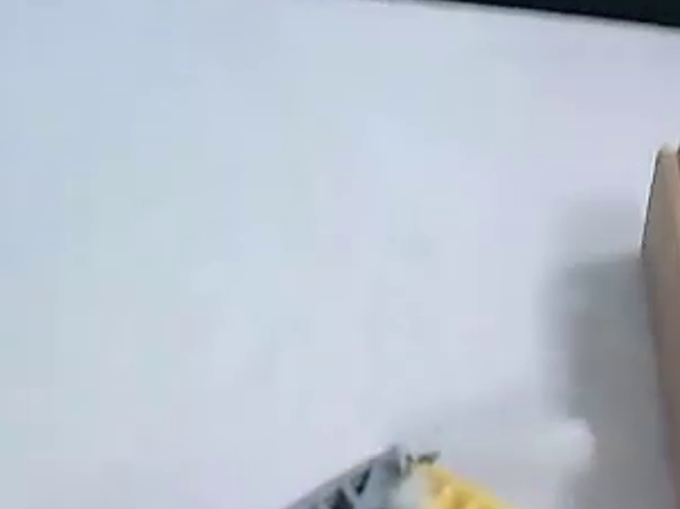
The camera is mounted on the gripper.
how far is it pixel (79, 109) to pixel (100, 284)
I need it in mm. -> 116
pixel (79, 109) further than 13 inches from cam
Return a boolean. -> true
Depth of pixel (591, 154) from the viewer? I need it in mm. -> 399
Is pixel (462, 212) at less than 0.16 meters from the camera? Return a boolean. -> false
